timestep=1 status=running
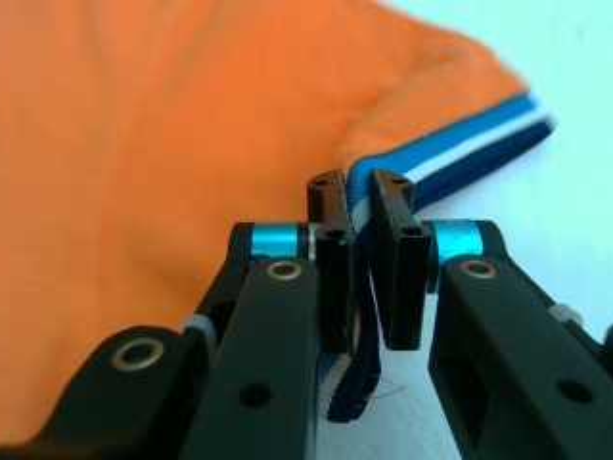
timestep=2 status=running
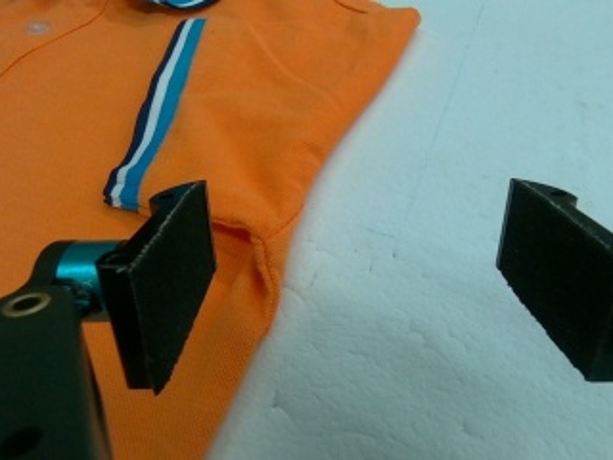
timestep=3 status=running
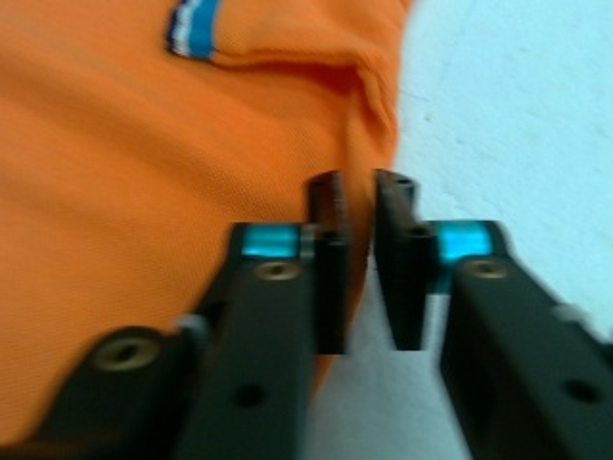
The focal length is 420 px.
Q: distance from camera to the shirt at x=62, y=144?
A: 12.1 cm
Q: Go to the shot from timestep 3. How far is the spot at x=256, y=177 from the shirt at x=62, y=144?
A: 5.6 cm
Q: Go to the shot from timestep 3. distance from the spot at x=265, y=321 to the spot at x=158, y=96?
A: 9.5 cm
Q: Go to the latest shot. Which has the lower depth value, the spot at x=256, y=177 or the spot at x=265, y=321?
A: The spot at x=265, y=321
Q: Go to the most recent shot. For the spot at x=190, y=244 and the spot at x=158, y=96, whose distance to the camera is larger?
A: The spot at x=158, y=96
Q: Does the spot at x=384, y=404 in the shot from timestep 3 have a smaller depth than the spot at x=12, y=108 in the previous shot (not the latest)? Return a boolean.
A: True
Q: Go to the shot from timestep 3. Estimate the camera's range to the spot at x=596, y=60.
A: 15.6 cm
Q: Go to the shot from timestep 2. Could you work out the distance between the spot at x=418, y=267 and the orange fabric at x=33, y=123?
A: 18.9 cm
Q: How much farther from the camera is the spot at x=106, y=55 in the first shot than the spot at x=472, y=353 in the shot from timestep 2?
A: 3.2 cm
